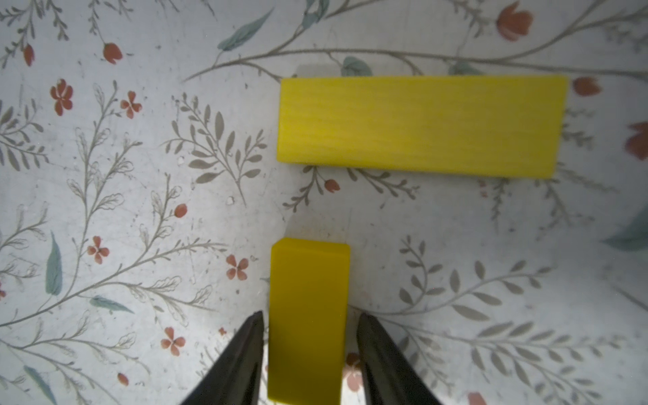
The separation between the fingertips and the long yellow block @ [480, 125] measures 92mm.
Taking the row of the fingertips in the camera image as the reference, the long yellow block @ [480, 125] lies above it.
